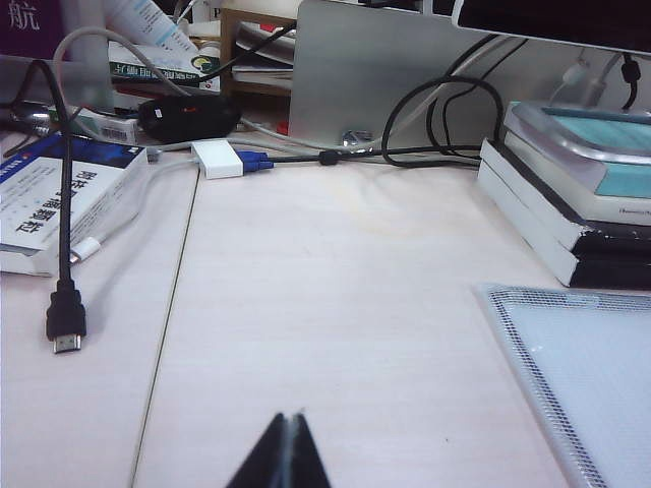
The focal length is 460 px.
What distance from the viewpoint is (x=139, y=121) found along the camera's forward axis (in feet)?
1.653

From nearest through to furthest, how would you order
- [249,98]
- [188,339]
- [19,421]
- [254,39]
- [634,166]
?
[19,421], [188,339], [634,166], [254,39], [249,98]

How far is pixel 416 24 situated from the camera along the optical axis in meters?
0.515

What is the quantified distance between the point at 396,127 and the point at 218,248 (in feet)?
0.966

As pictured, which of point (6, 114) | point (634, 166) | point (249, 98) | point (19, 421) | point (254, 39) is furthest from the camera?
point (249, 98)

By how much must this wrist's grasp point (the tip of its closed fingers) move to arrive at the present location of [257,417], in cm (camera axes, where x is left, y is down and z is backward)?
(3.2, 5.5, -15.6)

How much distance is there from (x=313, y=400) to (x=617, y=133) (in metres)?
0.410

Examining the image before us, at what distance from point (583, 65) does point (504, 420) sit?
422 mm

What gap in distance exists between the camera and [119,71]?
52.1 cm

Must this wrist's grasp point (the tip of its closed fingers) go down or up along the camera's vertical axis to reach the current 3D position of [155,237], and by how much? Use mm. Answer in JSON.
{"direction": "up", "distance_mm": 44}

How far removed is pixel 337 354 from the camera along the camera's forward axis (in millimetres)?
297

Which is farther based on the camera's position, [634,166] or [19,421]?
[634,166]

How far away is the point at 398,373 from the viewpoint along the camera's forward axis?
29.0 centimetres

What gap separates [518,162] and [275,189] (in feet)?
0.849

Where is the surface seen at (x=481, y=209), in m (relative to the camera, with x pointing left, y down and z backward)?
(-0.159, -0.038, -0.499)

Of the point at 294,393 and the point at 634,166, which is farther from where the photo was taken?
the point at 634,166

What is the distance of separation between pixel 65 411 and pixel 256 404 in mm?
97

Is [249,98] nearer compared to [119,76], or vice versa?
[119,76]

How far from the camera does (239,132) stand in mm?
576

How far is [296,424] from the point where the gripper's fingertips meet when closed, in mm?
167

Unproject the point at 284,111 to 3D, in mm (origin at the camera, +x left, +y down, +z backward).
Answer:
(68, -183, -629)

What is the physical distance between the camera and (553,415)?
281 millimetres

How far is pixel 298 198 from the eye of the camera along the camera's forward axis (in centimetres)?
46.3

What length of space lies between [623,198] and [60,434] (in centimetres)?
44.2

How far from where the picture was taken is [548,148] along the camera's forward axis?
0.443m

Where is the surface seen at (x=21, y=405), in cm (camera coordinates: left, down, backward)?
(16.0, 8.2, -23.7)

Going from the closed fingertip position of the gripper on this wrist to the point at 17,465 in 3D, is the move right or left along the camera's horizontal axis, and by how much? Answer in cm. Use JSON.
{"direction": "left", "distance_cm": 13.7}
